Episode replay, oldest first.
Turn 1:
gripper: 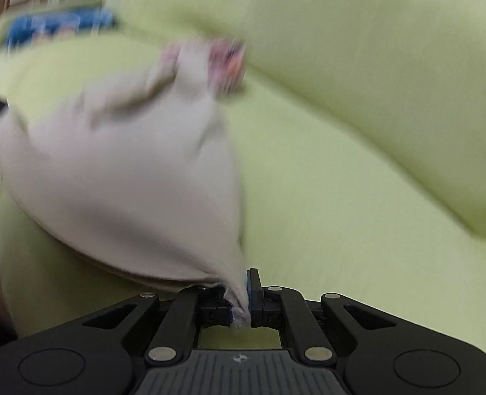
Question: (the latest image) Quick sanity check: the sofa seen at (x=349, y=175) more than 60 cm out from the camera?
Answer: No.

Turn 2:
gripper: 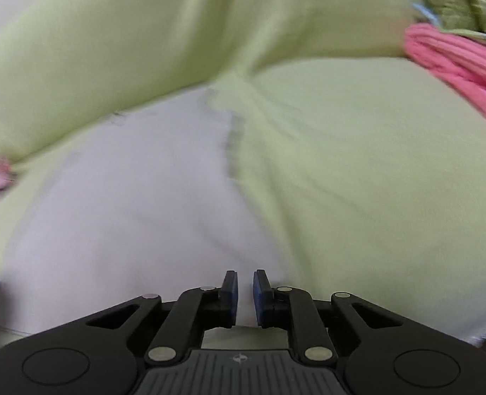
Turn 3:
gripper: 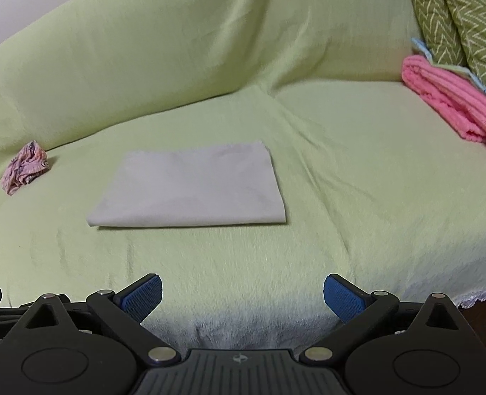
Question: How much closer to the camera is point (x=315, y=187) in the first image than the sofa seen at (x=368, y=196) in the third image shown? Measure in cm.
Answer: 6.8 cm.

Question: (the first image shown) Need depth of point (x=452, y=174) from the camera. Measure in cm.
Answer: About 35.1 cm.

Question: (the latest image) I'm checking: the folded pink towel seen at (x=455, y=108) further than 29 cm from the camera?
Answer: Yes.

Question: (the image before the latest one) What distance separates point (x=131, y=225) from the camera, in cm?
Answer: About 23.6 cm.

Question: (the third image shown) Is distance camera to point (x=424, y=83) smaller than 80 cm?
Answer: Yes.

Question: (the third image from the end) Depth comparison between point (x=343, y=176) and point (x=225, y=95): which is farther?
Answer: Point (x=225, y=95).

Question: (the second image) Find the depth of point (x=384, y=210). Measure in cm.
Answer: About 19.4 cm.

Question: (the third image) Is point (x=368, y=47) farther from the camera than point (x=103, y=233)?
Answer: Yes.

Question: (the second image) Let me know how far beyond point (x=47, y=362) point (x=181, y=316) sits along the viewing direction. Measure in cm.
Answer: About 3.1 cm.

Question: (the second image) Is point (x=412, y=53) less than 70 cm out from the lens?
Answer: Yes.

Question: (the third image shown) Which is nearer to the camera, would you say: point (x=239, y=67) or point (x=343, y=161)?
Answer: Point (x=343, y=161).

